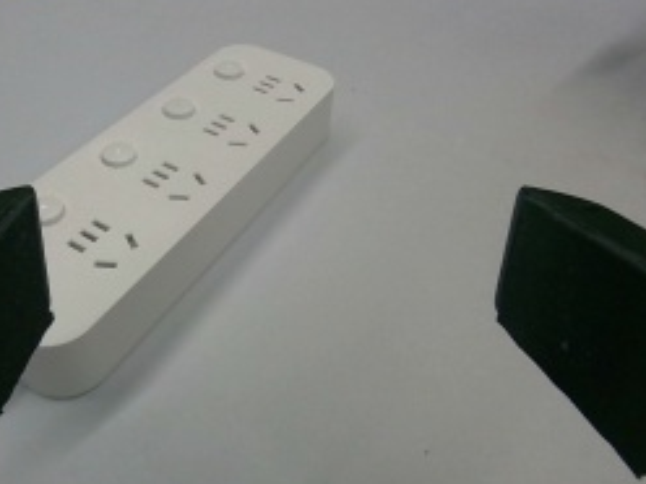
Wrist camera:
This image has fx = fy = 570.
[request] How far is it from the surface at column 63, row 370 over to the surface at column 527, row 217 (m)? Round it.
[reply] It's about 0.14 m.
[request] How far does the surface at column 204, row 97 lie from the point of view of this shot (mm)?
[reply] 263 mm or so.
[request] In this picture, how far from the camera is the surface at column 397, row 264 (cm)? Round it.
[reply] Looks like 25 cm.
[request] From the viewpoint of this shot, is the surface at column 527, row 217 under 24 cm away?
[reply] Yes.
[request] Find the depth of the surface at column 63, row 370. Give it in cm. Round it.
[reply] Approximately 17 cm.
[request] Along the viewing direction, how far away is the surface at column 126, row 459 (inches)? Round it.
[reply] Close to 7 in.
